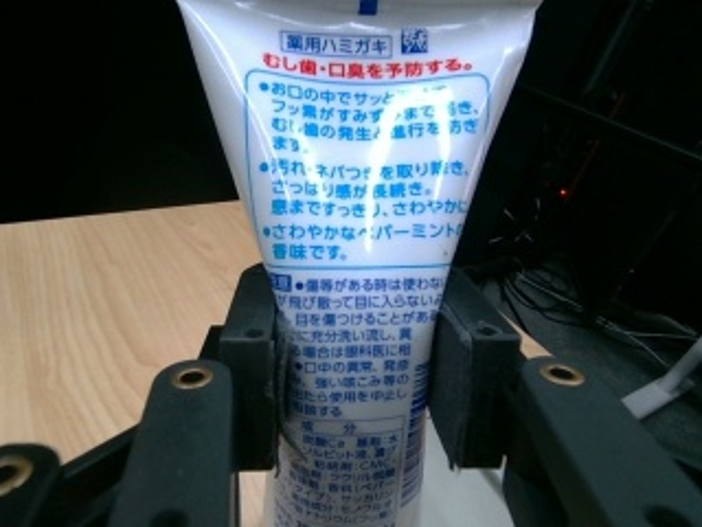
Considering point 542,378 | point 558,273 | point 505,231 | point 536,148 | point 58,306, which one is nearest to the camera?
point 542,378

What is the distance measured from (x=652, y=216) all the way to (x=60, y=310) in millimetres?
1720

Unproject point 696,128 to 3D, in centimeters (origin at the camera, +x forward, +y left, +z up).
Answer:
(148.3, -101.2, 39.8)

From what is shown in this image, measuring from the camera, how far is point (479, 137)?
7.6 centimetres

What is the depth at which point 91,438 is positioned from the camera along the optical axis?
27.9 cm

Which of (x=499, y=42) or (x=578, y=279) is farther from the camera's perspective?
(x=578, y=279)

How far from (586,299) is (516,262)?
275mm

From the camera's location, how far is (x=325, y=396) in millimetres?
83

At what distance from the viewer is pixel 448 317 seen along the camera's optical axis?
81 millimetres

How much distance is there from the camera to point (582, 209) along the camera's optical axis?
1.841 m

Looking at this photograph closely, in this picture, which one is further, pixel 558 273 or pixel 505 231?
pixel 558 273

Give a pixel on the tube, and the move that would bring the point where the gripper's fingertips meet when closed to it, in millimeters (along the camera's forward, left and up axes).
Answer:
(363, 187), offset (-39, -3, 18)

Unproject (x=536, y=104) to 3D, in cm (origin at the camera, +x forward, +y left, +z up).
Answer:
(111.5, -41.8, 36.1)

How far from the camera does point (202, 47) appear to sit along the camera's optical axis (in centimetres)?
6.8

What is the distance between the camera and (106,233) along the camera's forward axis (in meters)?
0.443

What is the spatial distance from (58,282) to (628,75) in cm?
179.8

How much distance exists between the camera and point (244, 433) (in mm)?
73

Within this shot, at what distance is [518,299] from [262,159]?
1823mm
